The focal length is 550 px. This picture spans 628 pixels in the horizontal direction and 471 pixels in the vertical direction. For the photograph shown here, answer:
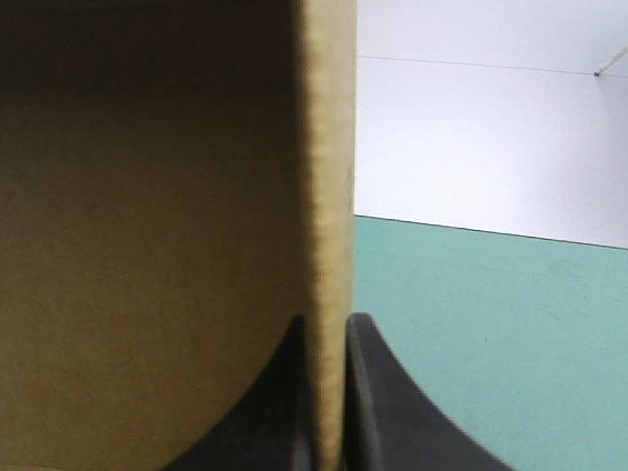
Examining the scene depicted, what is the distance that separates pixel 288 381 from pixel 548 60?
0.926 meters

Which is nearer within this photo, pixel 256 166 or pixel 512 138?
pixel 256 166

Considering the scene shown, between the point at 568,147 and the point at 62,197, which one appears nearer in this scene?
the point at 62,197

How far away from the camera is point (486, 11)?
981 mm

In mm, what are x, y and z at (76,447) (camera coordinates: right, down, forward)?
(-80, 71, 191)

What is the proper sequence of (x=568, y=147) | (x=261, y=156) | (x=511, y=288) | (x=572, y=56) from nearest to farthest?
1. (x=261, y=156)
2. (x=511, y=288)
3. (x=568, y=147)
4. (x=572, y=56)

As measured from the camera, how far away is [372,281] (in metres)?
0.585

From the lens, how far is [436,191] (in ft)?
2.216

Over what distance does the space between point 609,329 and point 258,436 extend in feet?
1.858

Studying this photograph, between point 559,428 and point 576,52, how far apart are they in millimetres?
657

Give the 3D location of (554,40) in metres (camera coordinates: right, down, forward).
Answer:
(0.406, -0.330, 0.915)

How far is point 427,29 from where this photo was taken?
94.4cm

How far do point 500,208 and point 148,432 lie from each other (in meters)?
0.556

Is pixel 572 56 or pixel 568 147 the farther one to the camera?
pixel 572 56

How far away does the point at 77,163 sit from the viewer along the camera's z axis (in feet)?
0.572

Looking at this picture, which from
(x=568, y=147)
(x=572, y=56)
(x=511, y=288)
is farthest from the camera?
(x=572, y=56)

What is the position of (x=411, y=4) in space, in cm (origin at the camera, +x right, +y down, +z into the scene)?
(18.1, -42.7, 99.9)

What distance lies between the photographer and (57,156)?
17.5 cm

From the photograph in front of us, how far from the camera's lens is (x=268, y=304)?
0.172 metres

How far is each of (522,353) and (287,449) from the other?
511 millimetres

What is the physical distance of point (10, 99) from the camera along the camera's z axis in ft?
0.573

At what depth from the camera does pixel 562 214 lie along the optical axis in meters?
0.652

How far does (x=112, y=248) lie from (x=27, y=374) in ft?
0.178
